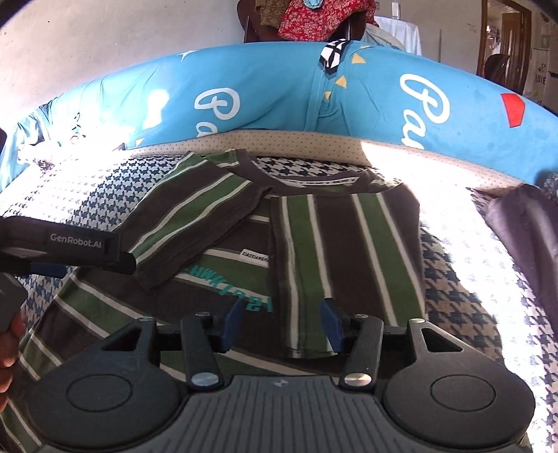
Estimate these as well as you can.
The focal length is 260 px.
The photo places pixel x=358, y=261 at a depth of twenty-two centimetres.
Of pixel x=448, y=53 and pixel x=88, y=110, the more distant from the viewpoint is pixel x=448, y=53.
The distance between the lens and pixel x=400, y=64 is twenty-eight centimetres.
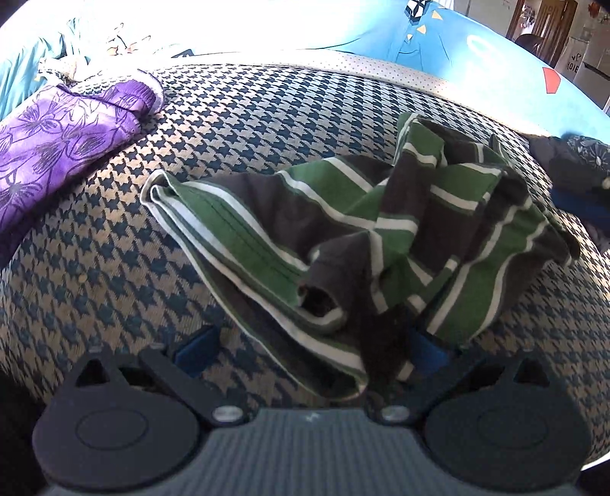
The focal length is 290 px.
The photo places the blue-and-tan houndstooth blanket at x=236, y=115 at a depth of twenty-eight centimetres.
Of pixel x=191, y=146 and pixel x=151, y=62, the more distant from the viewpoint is pixel x=151, y=62.
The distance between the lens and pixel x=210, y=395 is seven centimetres.
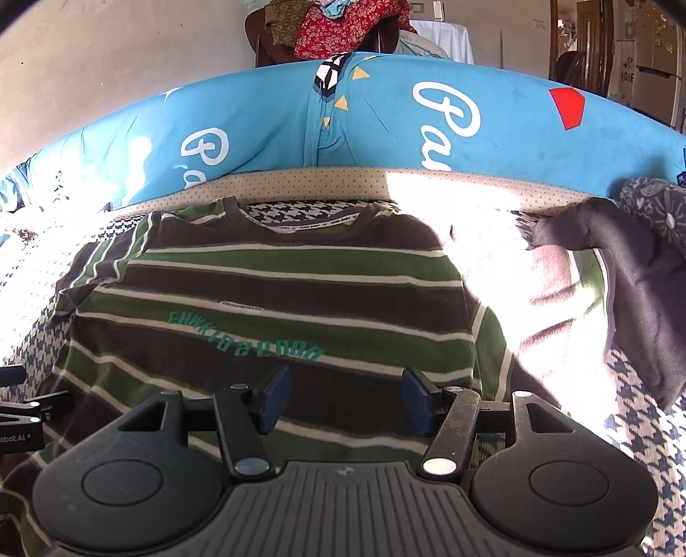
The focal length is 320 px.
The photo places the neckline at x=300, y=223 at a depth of thirty-three centimetres.
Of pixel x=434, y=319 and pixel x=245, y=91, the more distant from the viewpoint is pixel x=245, y=91.
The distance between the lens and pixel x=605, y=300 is nineteen centimetres.
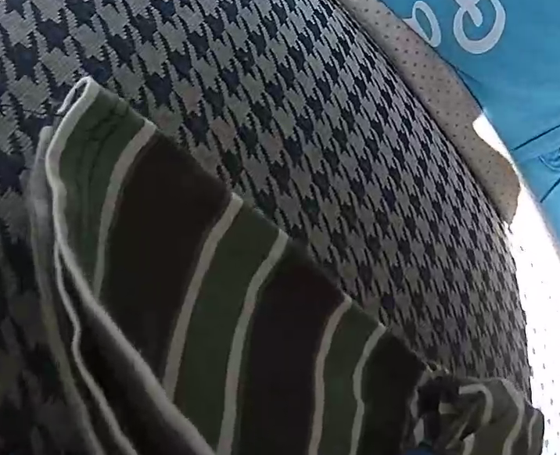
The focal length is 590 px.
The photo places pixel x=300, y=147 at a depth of thirty-one centimetres.
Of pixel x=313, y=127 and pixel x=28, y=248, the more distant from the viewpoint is pixel x=313, y=127.
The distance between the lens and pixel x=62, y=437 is fifteen centimetres.
